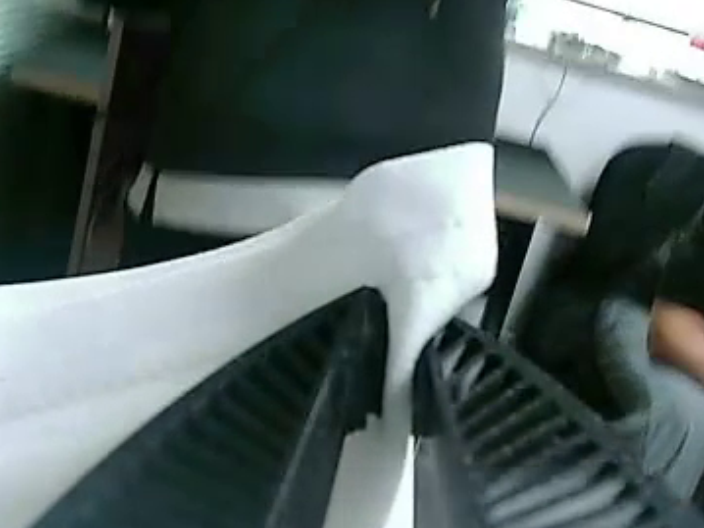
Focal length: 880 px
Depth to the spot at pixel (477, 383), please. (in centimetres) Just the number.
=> 11.3
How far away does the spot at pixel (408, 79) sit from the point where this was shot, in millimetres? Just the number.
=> 899
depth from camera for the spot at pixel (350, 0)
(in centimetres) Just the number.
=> 87.3
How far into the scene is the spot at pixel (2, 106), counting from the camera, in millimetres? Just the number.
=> 1888
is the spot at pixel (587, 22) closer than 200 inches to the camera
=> yes
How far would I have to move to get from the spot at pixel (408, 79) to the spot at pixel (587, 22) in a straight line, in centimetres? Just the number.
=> 165.9
